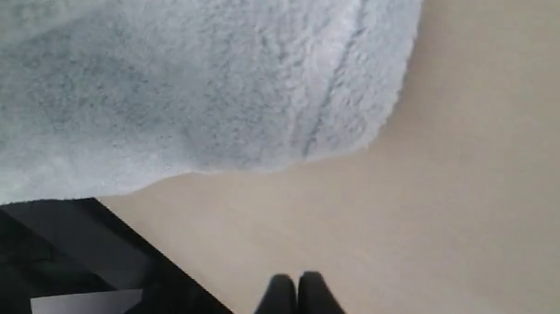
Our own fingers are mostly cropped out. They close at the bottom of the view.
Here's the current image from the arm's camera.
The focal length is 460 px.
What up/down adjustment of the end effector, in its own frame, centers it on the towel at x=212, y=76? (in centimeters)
Up: 6 centimeters
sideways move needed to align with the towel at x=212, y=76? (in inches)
Left: 1 inch
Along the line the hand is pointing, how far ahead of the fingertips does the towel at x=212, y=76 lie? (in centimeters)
Approximately 3 centimeters
